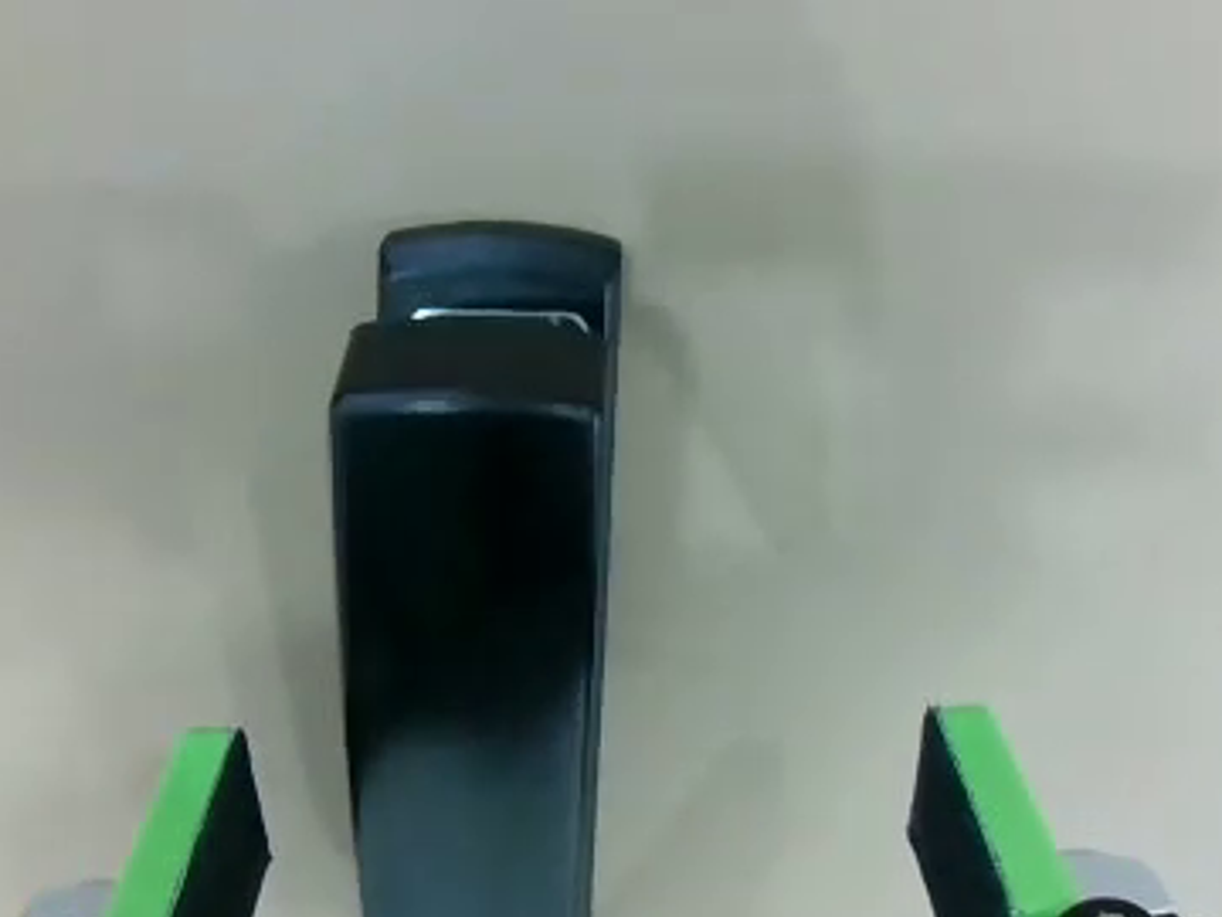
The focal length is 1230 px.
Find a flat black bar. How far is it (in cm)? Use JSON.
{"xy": [470, 677], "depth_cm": 12.5}
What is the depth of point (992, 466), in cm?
17.1
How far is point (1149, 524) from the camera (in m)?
0.17
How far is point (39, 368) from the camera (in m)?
0.17
